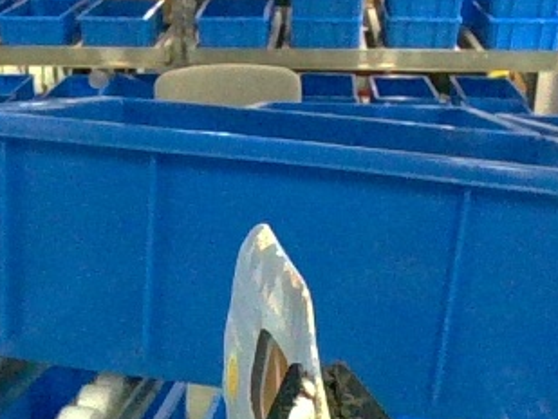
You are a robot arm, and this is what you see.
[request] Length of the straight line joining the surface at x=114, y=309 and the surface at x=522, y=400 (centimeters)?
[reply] Around 25.8 centimeters
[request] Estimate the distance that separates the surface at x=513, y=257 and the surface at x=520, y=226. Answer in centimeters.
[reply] Around 1.9 centimeters
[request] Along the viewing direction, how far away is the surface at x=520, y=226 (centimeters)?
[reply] Around 41.1 centimeters
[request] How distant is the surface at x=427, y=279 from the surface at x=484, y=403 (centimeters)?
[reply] Around 8.5 centimeters
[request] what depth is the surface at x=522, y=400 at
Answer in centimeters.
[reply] Around 44.5 centimeters
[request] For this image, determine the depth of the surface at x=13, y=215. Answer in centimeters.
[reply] Around 44.5 centimeters
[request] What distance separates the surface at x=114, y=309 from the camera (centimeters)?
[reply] Around 45.7 centimeters
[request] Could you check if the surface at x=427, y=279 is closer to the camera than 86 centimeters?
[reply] Yes
